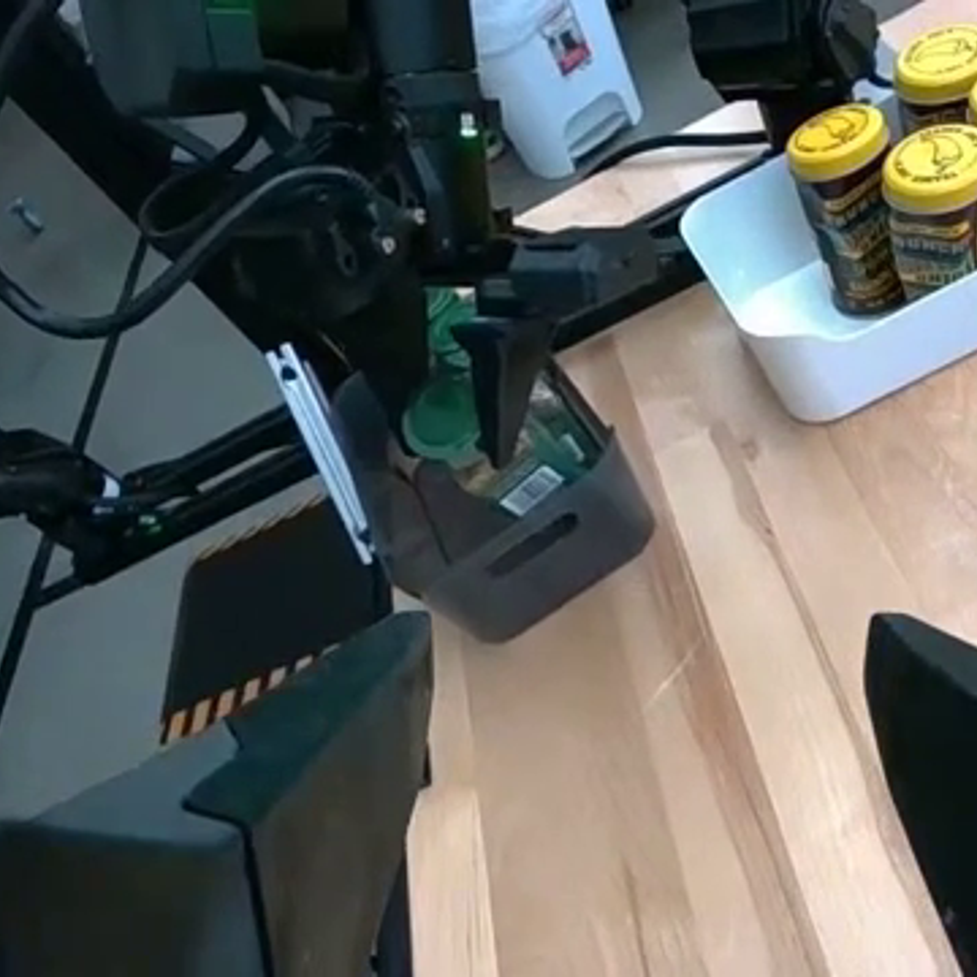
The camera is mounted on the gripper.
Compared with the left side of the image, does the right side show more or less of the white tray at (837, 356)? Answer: more
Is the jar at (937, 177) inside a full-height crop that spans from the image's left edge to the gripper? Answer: no
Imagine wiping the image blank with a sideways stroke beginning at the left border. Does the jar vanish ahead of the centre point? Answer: no
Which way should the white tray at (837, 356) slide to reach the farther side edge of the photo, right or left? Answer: left
